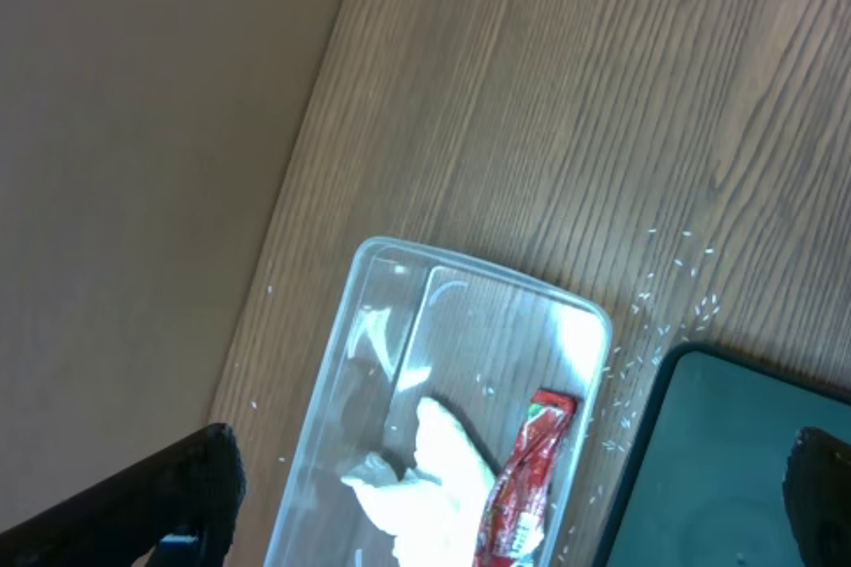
Shift needed to aim at the red wrapper at pixel 509,534, excluding any forward motion?
Options: left by 0 inches, then down by 11 inches | left by 0 inches, then up by 11 inches
Answer:
left by 0 inches, then down by 11 inches
Determine if the end effector, advanced 10 inches along its pointing direction, would still be short of the red wrapper at pixel 509,534.
Options: Yes | No
Answer:
No
